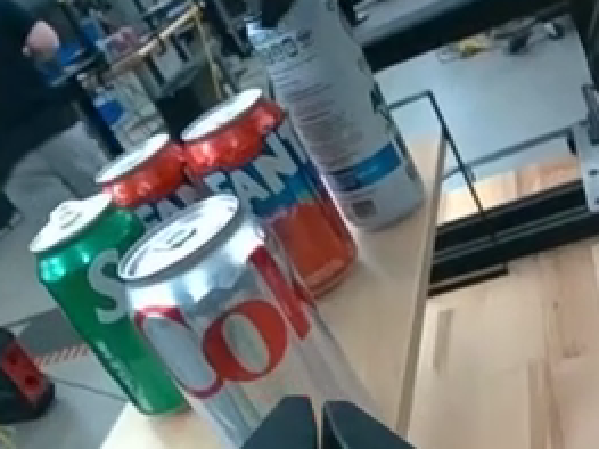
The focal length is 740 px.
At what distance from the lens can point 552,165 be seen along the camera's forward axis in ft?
2.505

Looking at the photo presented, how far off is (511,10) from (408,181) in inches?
21.97

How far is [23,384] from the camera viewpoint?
280.3 centimetres

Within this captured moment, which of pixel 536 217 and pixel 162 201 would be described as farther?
pixel 536 217

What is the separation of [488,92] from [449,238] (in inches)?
109.92

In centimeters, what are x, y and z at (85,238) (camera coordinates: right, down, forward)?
(-11.1, 0.7, 37.8)

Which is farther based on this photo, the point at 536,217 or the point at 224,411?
the point at 536,217

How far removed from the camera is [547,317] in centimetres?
57.5

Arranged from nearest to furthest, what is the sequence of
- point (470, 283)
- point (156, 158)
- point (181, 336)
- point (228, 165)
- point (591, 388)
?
point (181, 336)
point (228, 165)
point (156, 158)
point (591, 388)
point (470, 283)

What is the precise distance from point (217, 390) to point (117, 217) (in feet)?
0.495

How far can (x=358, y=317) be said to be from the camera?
16.34 inches

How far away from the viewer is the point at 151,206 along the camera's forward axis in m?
0.443

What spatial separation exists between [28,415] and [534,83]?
2.499 meters

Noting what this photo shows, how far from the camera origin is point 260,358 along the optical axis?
268mm

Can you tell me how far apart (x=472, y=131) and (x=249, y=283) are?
9.652 feet

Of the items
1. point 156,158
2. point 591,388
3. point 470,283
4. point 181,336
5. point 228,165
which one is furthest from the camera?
point 470,283

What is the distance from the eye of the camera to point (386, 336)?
0.386 m

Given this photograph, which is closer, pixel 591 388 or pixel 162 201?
pixel 162 201

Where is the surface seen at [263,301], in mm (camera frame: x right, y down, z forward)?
(-14, 28, 266)

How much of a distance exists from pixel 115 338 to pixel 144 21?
15.617 ft

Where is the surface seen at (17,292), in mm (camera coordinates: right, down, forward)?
(-1740, 420, 4410)

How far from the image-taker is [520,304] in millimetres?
605

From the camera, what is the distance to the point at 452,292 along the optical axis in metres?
0.666
